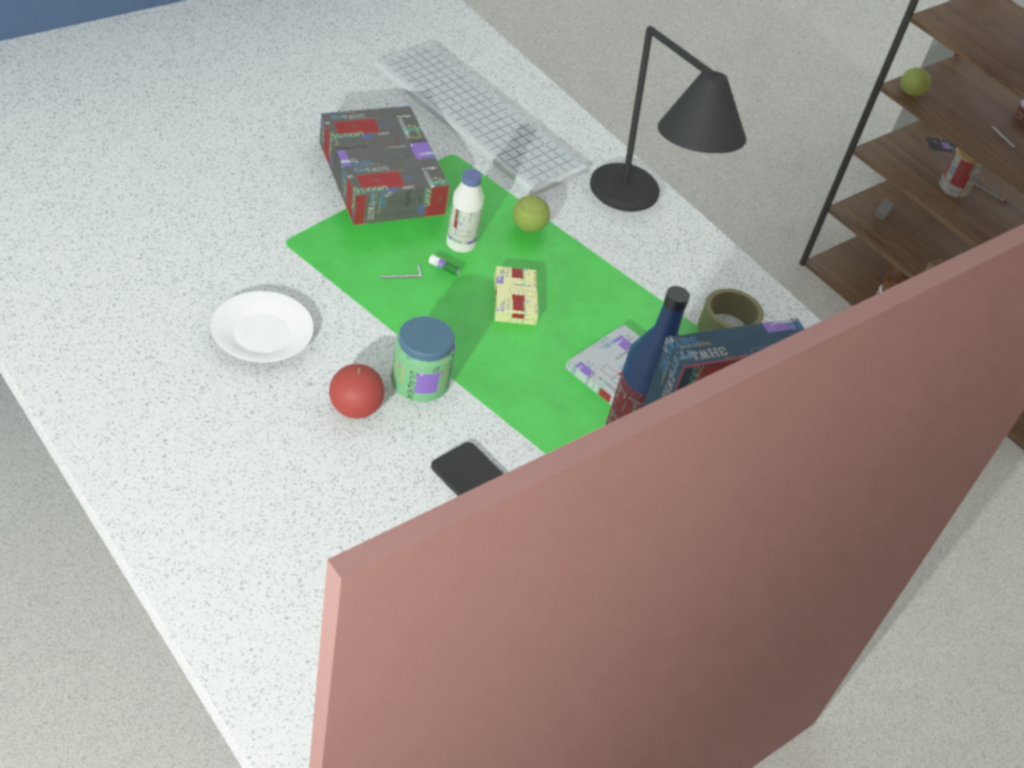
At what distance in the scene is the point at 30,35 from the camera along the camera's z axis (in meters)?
2.271

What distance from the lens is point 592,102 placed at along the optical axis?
3.819 meters

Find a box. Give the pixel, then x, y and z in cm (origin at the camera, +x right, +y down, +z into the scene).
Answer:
[383,165], at (-20.7, -35.1, 207.6)

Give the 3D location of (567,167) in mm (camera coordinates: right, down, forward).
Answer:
(96, -373, 2224)

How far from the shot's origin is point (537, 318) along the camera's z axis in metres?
1.981

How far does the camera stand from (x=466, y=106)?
230.0 cm

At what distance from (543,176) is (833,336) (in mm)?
1066

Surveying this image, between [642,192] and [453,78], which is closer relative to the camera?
[642,192]

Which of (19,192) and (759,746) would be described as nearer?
(19,192)

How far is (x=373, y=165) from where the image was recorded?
207.2 cm

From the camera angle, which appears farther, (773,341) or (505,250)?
(505,250)

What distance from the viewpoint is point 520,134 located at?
7.447 feet

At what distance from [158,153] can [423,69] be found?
52.4cm

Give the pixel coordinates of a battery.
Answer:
[445, 265]

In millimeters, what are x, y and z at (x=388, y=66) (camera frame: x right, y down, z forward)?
(-225, -578, 2352)

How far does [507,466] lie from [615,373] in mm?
244

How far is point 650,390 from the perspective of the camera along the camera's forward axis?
1.636m

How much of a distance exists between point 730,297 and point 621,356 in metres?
0.225

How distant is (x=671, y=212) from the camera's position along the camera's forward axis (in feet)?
7.256
